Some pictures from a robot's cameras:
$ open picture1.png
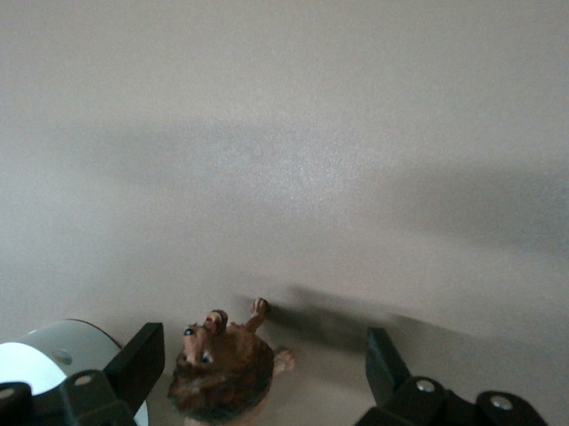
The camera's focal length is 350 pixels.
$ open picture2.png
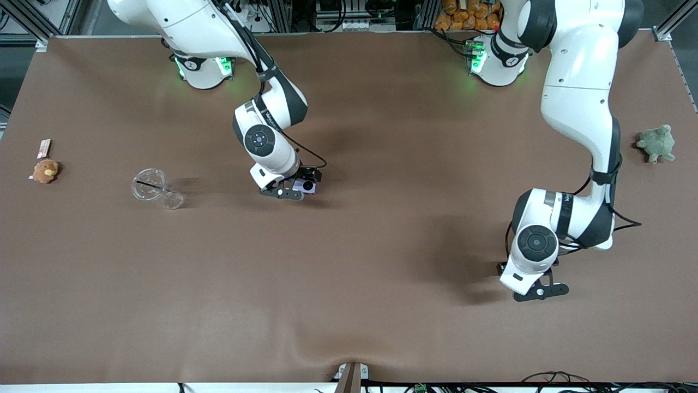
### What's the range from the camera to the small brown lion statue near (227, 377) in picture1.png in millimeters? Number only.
117

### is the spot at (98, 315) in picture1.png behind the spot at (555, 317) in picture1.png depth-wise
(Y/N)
Y

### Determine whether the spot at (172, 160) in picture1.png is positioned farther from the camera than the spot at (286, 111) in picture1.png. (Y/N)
Y

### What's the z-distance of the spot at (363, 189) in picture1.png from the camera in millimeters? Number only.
156

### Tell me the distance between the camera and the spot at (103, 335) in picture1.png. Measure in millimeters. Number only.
226

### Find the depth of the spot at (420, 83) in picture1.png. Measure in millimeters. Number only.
143

